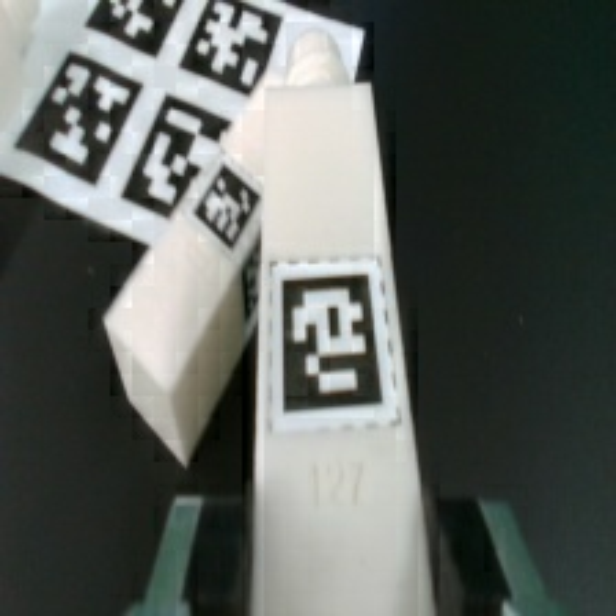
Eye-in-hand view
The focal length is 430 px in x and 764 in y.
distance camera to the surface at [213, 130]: 23 cm
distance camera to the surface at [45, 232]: 20 cm
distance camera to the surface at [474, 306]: 20 cm
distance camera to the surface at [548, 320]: 20 cm
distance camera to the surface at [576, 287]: 21 cm
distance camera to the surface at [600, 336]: 20 cm
